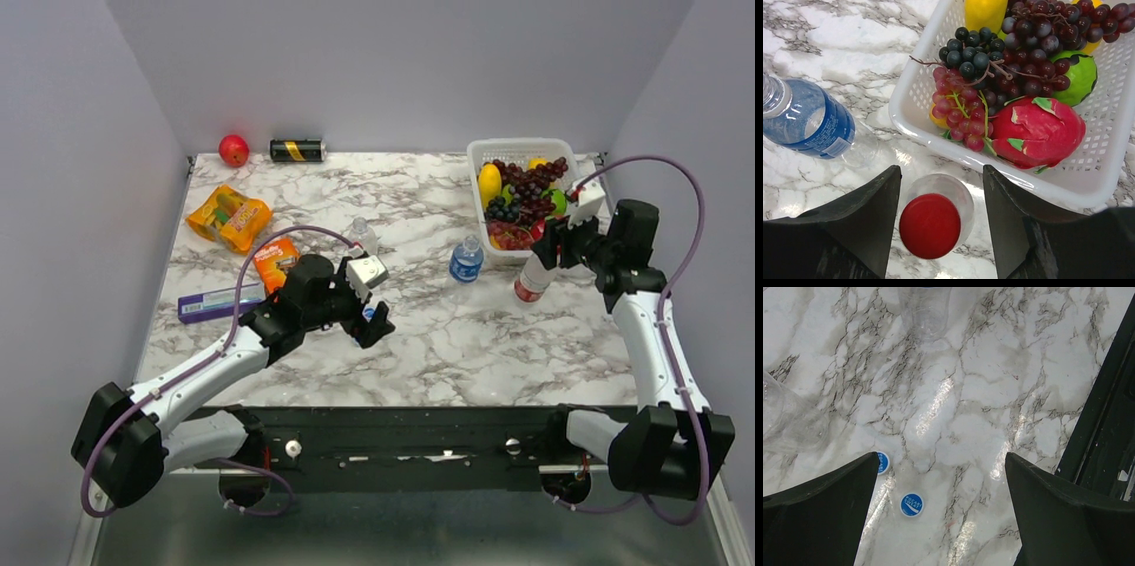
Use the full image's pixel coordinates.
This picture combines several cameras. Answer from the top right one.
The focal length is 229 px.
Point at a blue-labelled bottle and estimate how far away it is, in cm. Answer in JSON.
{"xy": [807, 119], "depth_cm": 18.5}
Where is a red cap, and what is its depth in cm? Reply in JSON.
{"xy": [931, 225], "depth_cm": 10.9}
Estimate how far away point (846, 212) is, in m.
0.078
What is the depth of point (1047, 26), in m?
0.266
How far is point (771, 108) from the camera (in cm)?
16.2
